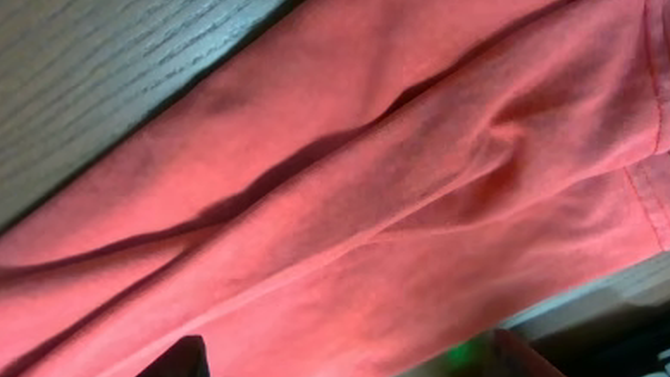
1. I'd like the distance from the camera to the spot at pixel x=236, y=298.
22.6 cm
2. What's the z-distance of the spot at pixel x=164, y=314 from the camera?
22.7 cm
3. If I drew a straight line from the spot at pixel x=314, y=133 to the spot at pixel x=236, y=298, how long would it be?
8.0 cm
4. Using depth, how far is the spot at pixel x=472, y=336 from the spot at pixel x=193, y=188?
15.3 cm
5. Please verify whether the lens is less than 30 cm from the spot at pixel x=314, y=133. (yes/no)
yes
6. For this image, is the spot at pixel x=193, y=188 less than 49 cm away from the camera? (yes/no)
yes
